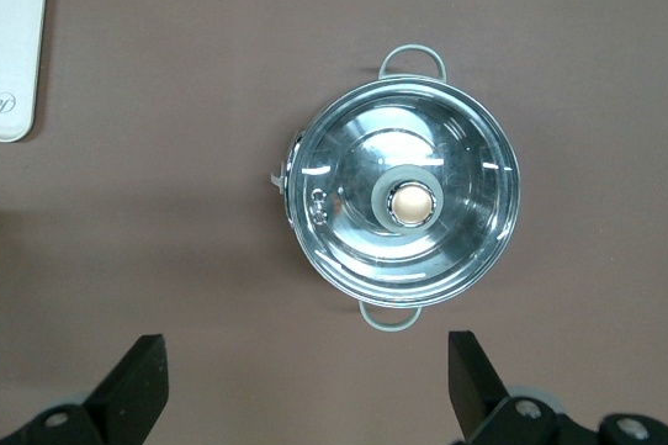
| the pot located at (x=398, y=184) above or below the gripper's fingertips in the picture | above |
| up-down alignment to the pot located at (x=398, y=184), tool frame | 4 mm up |
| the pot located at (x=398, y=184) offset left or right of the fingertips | 74 mm to the right |
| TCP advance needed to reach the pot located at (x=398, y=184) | 328 mm |
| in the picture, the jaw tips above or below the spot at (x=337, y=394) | above |
